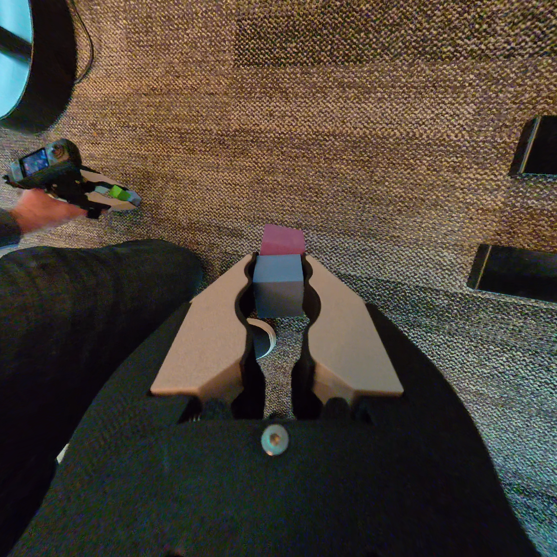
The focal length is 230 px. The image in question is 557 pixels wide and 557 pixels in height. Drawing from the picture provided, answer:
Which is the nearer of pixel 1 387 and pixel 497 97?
pixel 1 387

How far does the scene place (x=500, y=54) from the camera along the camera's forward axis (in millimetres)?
344

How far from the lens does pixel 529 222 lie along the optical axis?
0.375 metres

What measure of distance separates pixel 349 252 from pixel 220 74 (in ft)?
1.406

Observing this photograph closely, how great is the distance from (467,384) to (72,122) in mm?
1052

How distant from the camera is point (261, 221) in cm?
49.6

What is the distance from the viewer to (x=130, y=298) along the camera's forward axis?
1.144 ft

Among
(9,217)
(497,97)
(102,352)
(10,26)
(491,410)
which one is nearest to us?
(102,352)

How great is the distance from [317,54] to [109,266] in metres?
0.493

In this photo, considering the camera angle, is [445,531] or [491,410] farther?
[491,410]

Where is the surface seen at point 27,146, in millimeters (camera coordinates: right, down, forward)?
(-670, -354, 625)

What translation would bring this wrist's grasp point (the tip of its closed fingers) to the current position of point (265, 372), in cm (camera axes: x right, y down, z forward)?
(-3.2, 24.5, 41.8)

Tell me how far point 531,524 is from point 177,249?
914mm

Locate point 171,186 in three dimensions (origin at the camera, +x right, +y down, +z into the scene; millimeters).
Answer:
(-247, -212, 537)

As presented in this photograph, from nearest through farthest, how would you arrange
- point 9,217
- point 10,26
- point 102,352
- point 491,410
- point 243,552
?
point 243,552, point 102,352, point 9,217, point 491,410, point 10,26

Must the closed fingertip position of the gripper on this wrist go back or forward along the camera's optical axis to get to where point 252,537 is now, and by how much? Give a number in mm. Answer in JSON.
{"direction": "back", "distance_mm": 115}

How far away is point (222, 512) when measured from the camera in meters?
0.040

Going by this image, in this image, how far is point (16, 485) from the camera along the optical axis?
21.7 cm

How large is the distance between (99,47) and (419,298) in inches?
33.77

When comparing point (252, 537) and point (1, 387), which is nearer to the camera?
point (252, 537)

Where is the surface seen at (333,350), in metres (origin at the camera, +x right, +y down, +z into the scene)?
(0.017, 0.023, 0.074)

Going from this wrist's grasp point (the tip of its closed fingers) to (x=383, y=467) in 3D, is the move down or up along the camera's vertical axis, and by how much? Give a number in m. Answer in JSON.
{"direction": "down", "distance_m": 0.052}

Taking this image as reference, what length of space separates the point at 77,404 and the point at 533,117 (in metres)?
0.730

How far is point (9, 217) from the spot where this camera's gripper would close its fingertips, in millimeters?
539

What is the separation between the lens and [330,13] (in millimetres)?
389

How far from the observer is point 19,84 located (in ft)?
1.678

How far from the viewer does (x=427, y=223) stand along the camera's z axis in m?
0.414
